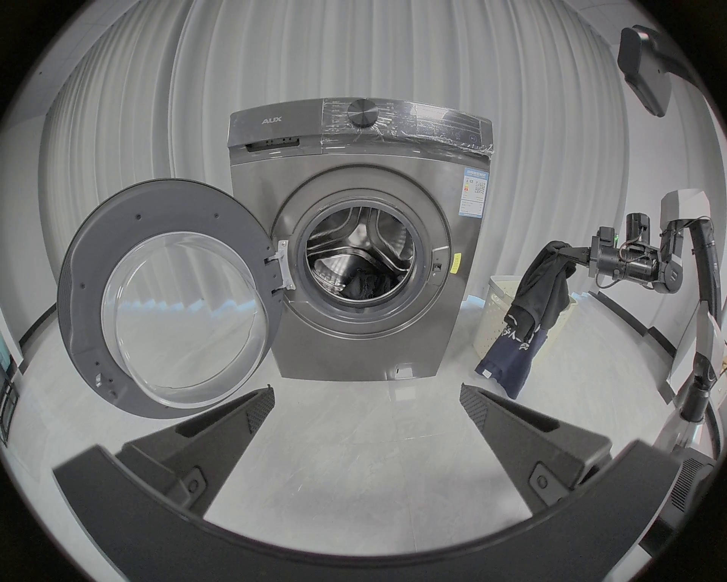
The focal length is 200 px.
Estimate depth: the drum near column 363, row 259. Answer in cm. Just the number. 76.3
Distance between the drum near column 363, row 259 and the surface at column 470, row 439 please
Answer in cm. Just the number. 74.3
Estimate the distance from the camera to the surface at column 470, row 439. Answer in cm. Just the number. 48.2
